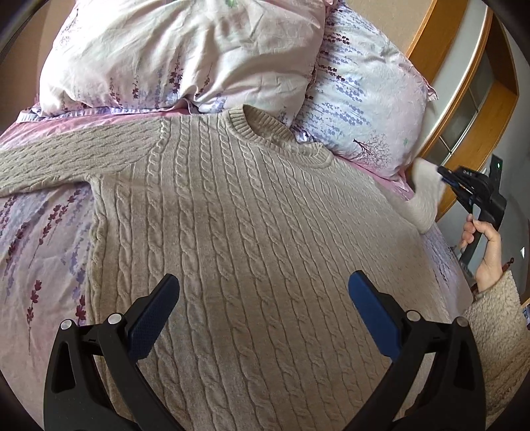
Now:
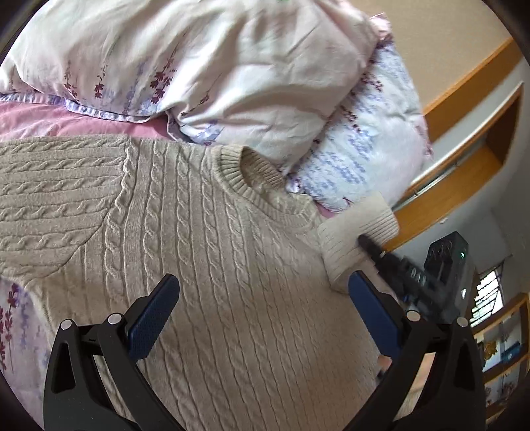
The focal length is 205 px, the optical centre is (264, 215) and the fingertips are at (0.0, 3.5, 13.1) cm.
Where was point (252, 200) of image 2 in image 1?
[263, 143]
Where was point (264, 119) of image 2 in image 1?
[252, 83]
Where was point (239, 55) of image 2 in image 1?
[219, 47]
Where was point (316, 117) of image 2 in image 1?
[298, 76]
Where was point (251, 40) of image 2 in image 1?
[222, 36]
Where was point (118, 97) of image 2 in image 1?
[149, 95]
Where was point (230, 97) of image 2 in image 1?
[223, 75]
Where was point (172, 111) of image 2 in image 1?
[189, 97]
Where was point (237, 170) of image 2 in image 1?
[246, 125]
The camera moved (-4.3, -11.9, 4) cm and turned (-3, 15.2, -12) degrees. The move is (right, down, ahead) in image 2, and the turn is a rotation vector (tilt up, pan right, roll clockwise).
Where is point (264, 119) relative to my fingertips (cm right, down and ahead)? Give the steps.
Same point in image 1: (252, 83)
Lens distortion: too large to triangulate
Estimated depth ≈ 21.6 cm
Right of the camera ≈ 0.0 cm
Down from the camera ≈ -11.0 cm
From the fingertips = (right, down, depth) − fingertips = (0.0, -11.0, 21.6) − (0.0, 3.5, 13.1) = (0.0, -14.5, 8.5) cm
Between the fingers? no
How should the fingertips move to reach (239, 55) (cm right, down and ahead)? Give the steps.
Same point in image 1: (219, 47)
Lens distortion: too large to triangulate
Estimated depth ≈ 14.9 cm
Right of the camera ≈ -2.3 cm
Down from the camera ≈ -15.2 cm
From the fingertips = (right, down, depth) − fingertips = (-2.3, -15.2, 14.9) − (0.0, 3.5, 13.1) = (-2.3, -18.7, 1.8) cm
Between the fingers? no
